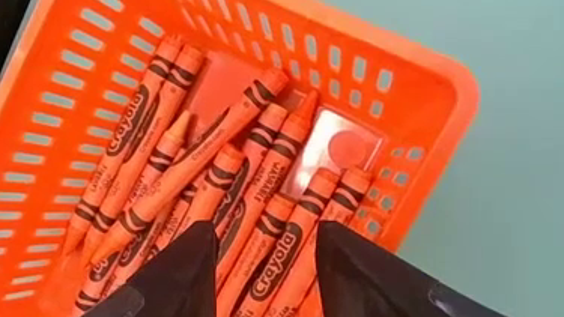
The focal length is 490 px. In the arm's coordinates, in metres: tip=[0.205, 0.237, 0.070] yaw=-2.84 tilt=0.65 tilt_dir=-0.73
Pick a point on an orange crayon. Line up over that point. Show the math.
Orange crayon: pixel (352, 188)
Where the gripper would land: (304, 249)
Error right in the picture ≈ 0.015 m
Error up in the picture ≈ 0.018 m
Picture right, in the arm's axes = (cos(yaw), sin(yaw)) = (cos(-2.84), sin(-2.84)) = (-0.955, -0.297)
Picture up, in the arm's axes = (-sin(yaw), cos(yaw)) = (0.297, -0.955)
Move = error right × picture right + error up × picture up = 0.015 × (-0.955, -0.297) + 0.018 × (0.297, -0.955) = (-0.009, -0.022) m
Goal = tip + move = (0.205, 0.237) + (-0.009, -0.022) = (0.196, 0.215) m
Distance to move = √((-0.009)² + (-0.022)²) = 0.024 m
Lined up before moving (within 0.02 m)? 0.024 ≥ 0.02, so no
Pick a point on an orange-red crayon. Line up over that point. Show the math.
Orange-red crayon: pixel (227, 125)
Where the gripper would land: (304, 249)
Error right in the picture ≈ -0.020 m
Error up in the picture ≈ 0.039 m
Picture right, in the arm's axes = (cos(yaw), sin(yaw)) = (cos(-2.84), sin(-2.84)) = (-0.955, -0.297)
Picture up, in the arm's axes = (-sin(yaw), cos(yaw)) = (0.297, -0.955)
Move = error right × picture right + error up × picture up = -0.020 × (-0.955, -0.297) + 0.039 × (0.297, -0.955) = (0.031, -0.031) m
Goal = tip + move = (0.205, 0.237) + (0.031, -0.031) = (0.236, 0.206) m
Distance to move = √(0.031² + (-0.031)²) = 0.044 m
Lined up before moving (within 0.02 m)? 0.044 ≥ 0.02, so no
